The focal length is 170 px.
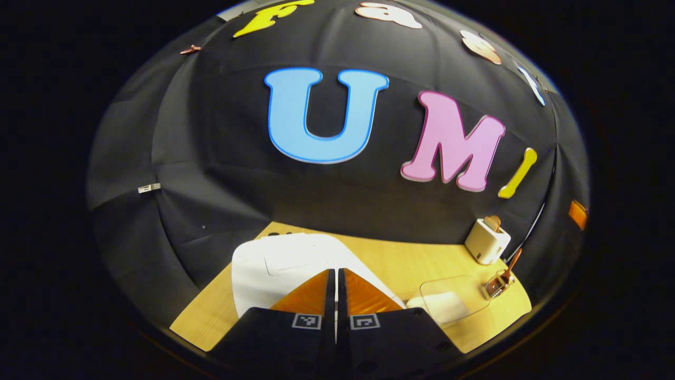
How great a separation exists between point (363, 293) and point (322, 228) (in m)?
0.571

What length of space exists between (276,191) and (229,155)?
0.739 ft

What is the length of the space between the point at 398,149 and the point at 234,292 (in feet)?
1.711

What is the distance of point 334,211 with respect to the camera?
59.5 centimetres

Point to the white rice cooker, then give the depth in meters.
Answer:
(284, 268), 0.244 meters

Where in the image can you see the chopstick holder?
[495, 285]

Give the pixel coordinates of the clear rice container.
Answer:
(448, 301)

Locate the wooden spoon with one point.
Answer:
(516, 256)

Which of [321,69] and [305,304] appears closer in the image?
[305,304]

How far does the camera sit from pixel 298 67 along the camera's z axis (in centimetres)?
33.1

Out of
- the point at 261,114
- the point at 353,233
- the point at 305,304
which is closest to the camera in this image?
the point at 305,304

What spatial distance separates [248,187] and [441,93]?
726mm

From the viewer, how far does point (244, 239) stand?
670mm

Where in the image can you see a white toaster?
(486, 240)

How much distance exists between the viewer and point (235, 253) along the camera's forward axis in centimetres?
25.4

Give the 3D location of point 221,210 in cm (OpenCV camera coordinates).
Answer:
(-48.8, 8.1, 59.0)

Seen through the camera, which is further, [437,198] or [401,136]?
[437,198]

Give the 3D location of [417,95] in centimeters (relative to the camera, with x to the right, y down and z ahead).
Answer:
(22.1, -30.7, 35.4)

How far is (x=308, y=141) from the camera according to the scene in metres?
0.445

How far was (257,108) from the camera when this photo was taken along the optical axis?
1.302 ft

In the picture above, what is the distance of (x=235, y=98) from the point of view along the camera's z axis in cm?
37.3

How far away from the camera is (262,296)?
0.580ft
